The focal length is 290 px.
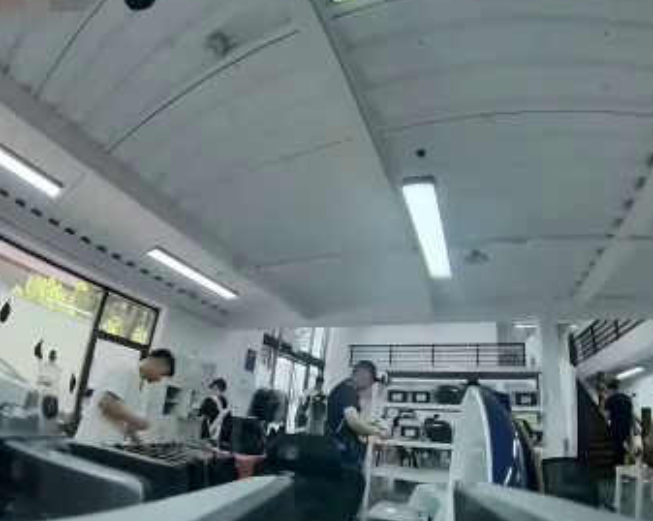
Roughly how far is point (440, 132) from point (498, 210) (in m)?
0.84

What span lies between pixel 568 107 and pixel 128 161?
2.92 metres

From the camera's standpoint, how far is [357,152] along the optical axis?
6.261ft

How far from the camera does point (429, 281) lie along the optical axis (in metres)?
3.04

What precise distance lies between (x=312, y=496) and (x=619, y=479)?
334.9 cm

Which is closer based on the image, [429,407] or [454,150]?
[454,150]

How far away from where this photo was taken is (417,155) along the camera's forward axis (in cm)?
185.6

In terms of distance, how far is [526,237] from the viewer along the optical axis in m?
2.25

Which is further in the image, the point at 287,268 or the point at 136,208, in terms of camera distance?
the point at 287,268

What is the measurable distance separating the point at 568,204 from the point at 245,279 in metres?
3.42

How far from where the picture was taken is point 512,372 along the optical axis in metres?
2.60

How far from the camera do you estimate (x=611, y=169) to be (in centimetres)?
145.6

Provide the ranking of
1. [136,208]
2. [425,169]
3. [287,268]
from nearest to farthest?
[425,169] → [136,208] → [287,268]

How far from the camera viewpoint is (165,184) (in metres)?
2.38

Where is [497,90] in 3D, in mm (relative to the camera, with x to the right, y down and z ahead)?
(846, -955, 1367)

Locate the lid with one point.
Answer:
(489, 430)

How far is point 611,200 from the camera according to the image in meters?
1.63

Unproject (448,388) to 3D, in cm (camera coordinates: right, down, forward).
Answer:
(128.9, 132.4, 271.1)
